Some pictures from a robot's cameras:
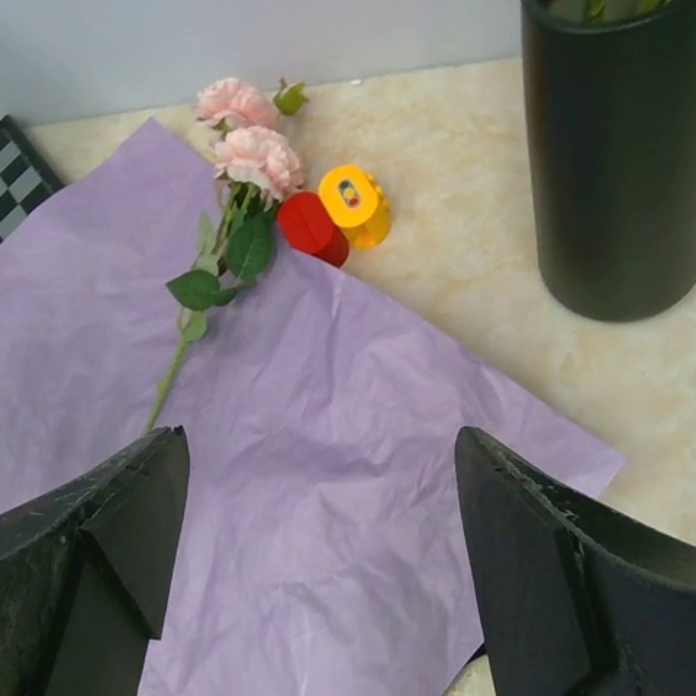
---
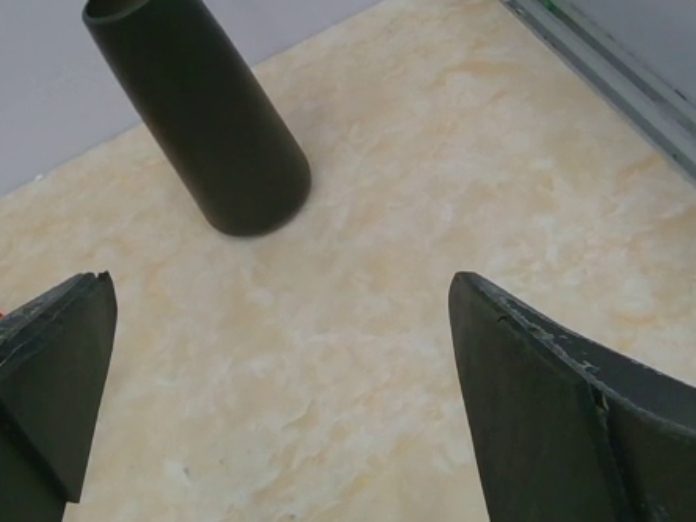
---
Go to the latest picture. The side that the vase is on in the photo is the left.
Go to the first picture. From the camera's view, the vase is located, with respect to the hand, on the right.
